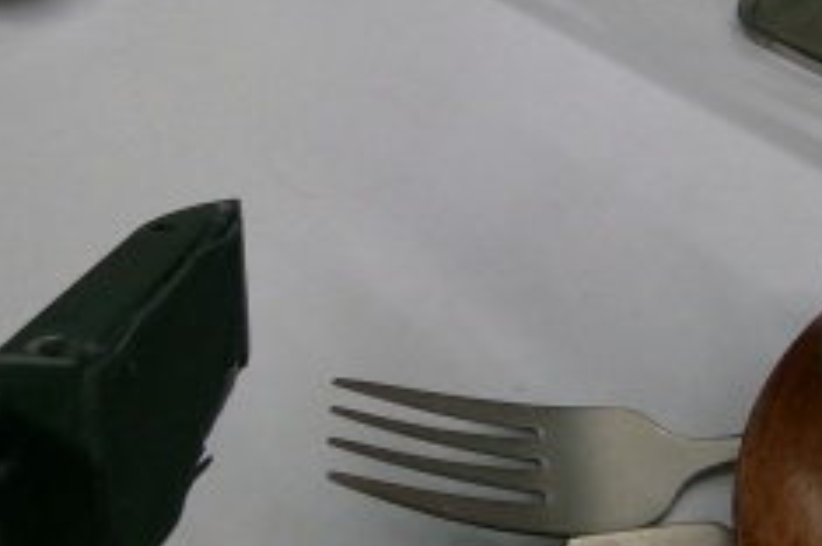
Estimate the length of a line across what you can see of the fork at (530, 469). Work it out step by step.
Physical size ~ 2.2 cm
Endpoints: (524, 530), (537, 408)
Apparent size = sqrt((537 - 524)**2 + (530 - 408)**2) = 123 px
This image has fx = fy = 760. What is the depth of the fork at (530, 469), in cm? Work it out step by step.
Distance = focal length * physical size / apparent size = 760 * 2.2 / 123 = 13.6 cm
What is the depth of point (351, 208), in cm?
18.2
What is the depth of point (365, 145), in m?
0.196
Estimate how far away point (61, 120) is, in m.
0.213
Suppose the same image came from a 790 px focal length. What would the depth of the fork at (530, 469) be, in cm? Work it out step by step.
Distance = focal length * physical size / apparent size = 790 * 2.2 / 123 = 14.1 cm
